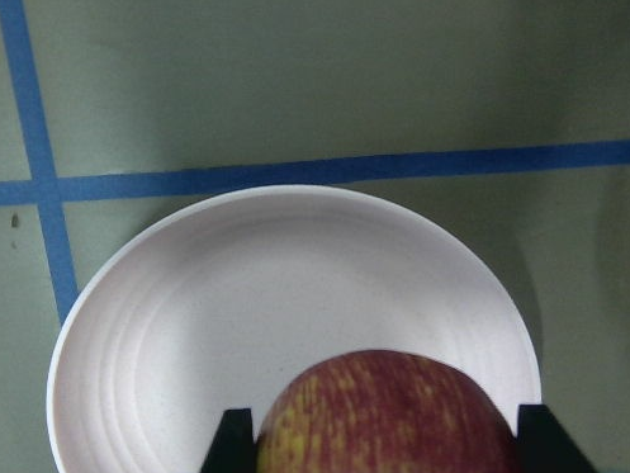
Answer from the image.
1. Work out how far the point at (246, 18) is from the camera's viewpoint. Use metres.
About 0.220m.
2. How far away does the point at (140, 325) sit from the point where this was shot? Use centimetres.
About 24.9cm.
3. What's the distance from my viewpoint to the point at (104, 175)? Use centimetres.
About 23.9cm.
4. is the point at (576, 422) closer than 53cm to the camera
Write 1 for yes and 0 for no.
1
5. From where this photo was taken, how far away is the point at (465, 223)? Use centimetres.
About 24.2cm.
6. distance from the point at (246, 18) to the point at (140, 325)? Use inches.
About 5.2in.
